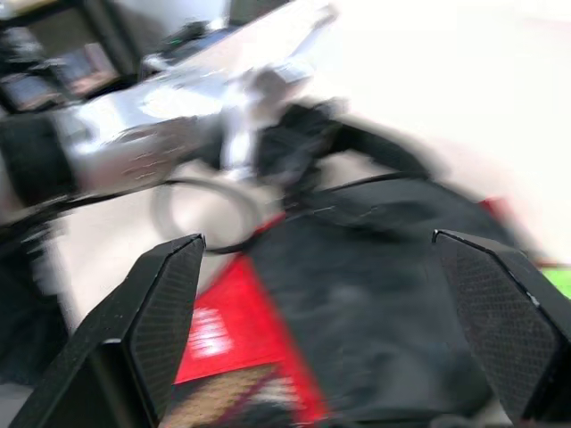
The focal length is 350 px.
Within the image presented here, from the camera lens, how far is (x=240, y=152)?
0.727 ft

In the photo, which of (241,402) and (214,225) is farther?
(214,225)

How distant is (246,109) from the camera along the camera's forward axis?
20.8 cm

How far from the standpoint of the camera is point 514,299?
0.07 meters

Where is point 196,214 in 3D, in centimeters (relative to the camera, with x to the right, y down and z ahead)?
(-8.0, 0.0, 33.0)

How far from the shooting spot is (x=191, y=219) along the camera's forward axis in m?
0.33

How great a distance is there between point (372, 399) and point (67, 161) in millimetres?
222

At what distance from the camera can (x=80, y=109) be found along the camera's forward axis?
22.7 cm

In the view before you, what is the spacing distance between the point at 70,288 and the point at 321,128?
0.850 ft

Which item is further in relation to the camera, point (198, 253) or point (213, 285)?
point (213, 285)

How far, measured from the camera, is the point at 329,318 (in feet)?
0.73

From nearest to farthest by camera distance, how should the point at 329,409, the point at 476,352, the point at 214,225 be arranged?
the point at 476,352, the point at 329,409, the point at 214,225

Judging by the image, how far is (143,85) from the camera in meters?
0.24

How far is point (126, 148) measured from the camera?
0.724 ft

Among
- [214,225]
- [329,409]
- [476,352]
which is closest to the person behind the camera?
[476,352]

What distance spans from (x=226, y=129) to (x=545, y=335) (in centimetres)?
20.1

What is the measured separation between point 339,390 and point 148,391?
0.16 m

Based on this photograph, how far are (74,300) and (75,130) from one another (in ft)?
0.51

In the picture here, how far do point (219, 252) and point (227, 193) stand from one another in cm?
7.4

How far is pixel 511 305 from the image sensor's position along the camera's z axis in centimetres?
6.9

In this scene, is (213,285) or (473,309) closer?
(473,309)

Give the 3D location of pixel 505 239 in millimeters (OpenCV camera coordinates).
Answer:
(141, 16, 219)

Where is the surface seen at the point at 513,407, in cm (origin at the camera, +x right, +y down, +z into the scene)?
(4.6, 3.8, 6.8)
